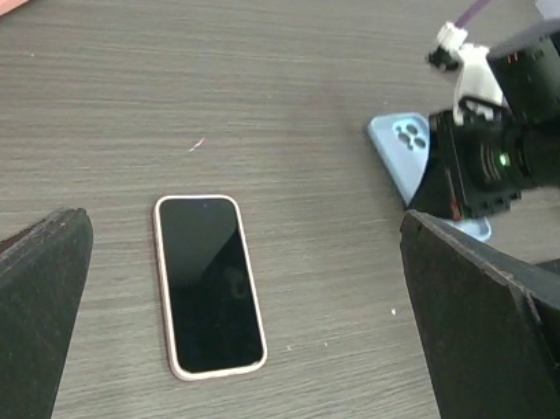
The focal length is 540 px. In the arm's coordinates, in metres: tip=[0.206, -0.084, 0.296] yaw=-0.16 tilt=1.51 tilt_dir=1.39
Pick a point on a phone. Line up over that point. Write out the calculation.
Phone: at (215, 330)
Where the gripper would land: (108, 414)
Error right in the image ~ 0.070 m
Error up in the image ~ 0.062 m
Image right, in the arm's axes = (cos(yaw), sin(yaw)) = (cos(-0.16), sin(-0.16)) = (0.987, -0.159)
Image up, in the arm's axes = (-sin(yaw), cos(yaw)) = (0.159, 0.987)
Move = error right * image right + error up * image up = 0.070 * (0.987, -0.159) + 0.062 * (0.159, 0.987) = (0.079, 0.050) m
Target = tip + move = (0.206, -0.084) + (0.079, 0.050) = (0.285, -0.034) m
Distance to move = sqrt(0.079**2 + 0.050**2) = 0.093 m
Lined up already (within 0.02 m)? 0.093 >= 0.02, so no
